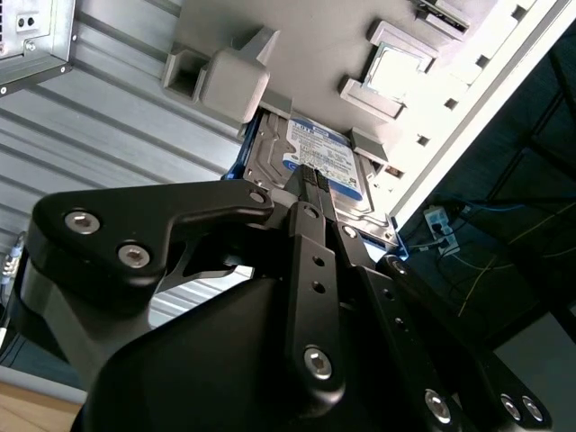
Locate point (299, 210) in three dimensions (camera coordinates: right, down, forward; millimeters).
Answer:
(4, -1, 121)

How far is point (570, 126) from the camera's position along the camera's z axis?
1119 mm

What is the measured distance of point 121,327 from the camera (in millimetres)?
68

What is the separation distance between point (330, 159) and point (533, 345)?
1.747 meters

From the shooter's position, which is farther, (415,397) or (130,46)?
(130,46)

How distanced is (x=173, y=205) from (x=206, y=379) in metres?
0.046

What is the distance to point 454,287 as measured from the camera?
60.05 inches

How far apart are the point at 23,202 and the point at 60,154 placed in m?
0.088

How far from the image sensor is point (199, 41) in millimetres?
295

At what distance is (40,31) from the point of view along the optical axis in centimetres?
27.7

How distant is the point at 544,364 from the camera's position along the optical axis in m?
1.464

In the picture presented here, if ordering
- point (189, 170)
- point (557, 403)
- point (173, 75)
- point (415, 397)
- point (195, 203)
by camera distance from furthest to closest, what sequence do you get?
point (557, 403) → point (189, 170) → point (173, 75) → point (195, 203) → point (415, 397)

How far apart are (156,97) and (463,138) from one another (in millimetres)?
290

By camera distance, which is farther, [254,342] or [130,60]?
[130,60]

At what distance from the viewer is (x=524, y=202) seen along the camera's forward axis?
1060 mm

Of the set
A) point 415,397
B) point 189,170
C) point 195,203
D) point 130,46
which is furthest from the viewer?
point 189,170

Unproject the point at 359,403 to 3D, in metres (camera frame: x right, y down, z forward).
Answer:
(0.015, 0.038, 0.071)

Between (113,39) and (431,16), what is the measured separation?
0.257 metres

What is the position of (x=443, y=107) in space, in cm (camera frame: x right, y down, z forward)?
(14.2, -9.7, 32.1)

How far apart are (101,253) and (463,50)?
0.323 metres

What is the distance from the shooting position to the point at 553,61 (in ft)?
3.300

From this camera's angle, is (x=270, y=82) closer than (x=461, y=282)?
Yes

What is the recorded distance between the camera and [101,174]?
0.374 meters
